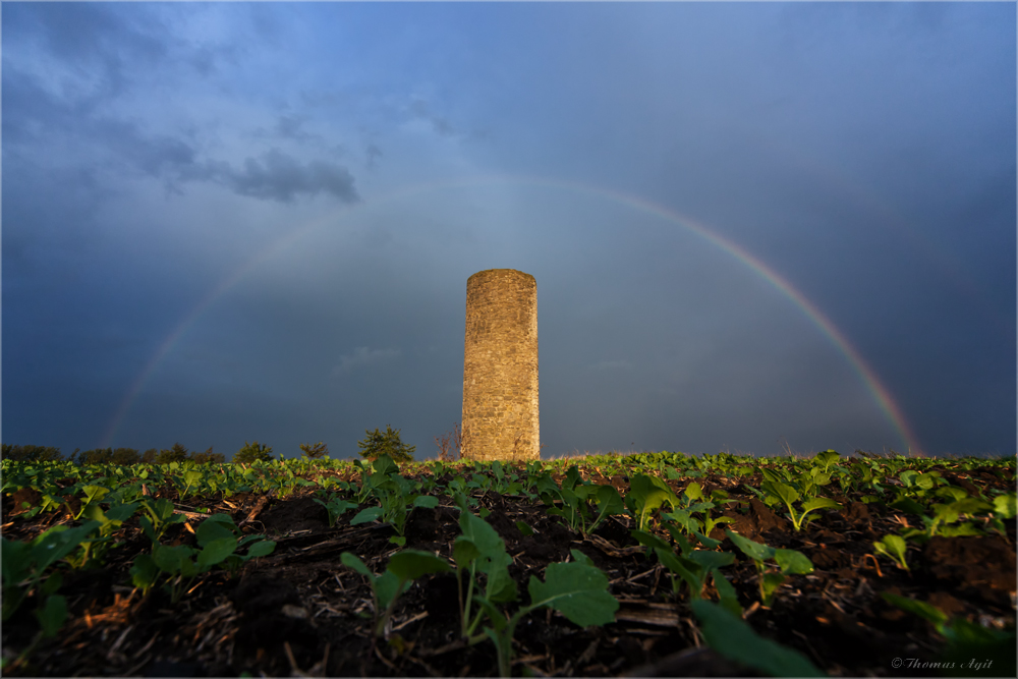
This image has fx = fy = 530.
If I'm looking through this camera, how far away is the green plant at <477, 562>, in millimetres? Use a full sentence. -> The depth of the green plant at <477, 562> is 414 millimetres.
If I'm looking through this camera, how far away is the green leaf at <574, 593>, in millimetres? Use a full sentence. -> The depth of the green leaf at <574, 593> is 391 millimetres.
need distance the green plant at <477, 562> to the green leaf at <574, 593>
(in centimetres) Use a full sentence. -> The Euclidean distance from the green plant at <477, 562> to the green leaf at <574, 593> measures 7.7 centimetres.
